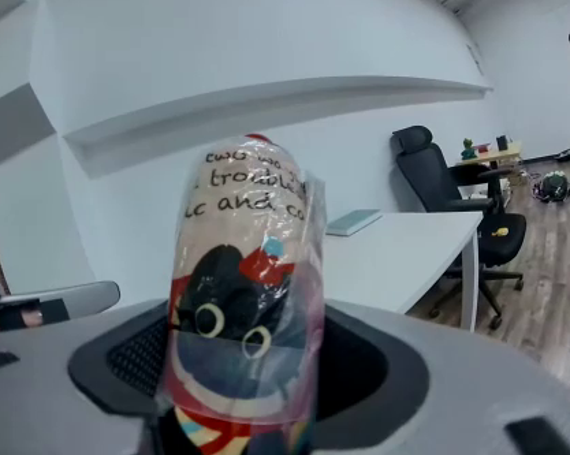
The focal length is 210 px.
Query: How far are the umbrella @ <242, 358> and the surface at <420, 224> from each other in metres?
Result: 0.882 m.
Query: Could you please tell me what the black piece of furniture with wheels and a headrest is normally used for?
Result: Sitting at a desk
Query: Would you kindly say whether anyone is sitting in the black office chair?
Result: No, there is no one sitting in the chair.
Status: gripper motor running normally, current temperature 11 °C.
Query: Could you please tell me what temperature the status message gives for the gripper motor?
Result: The gripper motor temperature is given as 11 °C.
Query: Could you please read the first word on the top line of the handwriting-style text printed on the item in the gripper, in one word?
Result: Two
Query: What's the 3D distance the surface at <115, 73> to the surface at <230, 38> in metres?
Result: 0.513 m.
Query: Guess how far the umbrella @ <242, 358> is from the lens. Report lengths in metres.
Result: 0.070 m.
